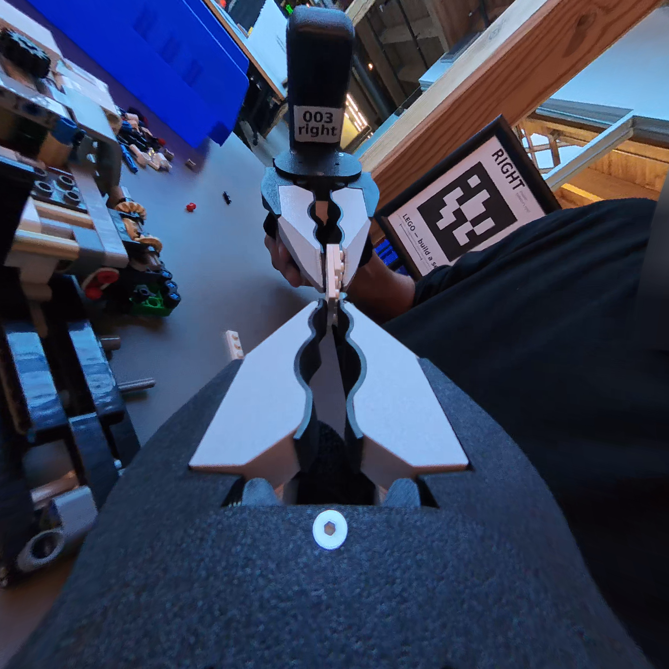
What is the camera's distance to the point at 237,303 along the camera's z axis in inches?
9.35

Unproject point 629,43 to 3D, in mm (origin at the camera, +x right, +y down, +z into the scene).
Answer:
(2286, -2256, 2173)

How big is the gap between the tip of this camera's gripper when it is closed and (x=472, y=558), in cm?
12.0

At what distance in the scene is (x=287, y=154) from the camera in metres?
0.236

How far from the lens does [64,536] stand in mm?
77

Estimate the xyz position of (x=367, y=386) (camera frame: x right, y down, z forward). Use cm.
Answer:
(1.0, 1.6, 8.5)

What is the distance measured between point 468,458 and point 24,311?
151 millimetres

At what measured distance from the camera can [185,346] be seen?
6.78 inches

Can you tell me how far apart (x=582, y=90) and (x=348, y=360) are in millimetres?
3560

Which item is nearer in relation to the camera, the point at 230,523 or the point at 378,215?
the point at 230,523

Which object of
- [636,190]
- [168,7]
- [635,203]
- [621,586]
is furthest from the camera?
[636,190]

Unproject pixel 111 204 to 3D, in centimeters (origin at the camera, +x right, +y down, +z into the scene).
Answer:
(-10.5, -6.1, 13.2)

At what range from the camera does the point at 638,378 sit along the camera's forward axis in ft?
0.679

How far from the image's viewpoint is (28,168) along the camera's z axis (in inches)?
2.96

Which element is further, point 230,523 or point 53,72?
point 53,72

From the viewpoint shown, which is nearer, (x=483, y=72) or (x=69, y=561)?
(x=69, y=561)

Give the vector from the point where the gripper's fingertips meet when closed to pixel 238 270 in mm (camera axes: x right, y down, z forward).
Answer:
(-92, -46, 115)

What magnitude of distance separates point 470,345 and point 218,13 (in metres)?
2.923

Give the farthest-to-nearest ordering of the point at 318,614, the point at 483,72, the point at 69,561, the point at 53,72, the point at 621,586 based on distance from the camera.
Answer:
the point at 483,72
the point at 621,586
the point at 53,72
the point at 69,561
the point at 318,614

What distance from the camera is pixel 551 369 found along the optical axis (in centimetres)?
24.6

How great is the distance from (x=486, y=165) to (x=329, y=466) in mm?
680

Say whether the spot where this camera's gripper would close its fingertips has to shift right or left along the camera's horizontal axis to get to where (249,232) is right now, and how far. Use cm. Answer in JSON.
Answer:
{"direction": "left", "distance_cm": 10.1}

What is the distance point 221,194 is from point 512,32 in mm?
767

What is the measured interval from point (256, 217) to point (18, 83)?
11.32 inches

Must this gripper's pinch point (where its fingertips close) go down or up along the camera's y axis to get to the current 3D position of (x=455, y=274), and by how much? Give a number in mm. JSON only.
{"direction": "up", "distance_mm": 72}

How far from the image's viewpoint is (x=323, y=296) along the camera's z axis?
403 millimetres

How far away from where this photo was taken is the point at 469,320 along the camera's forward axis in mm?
317
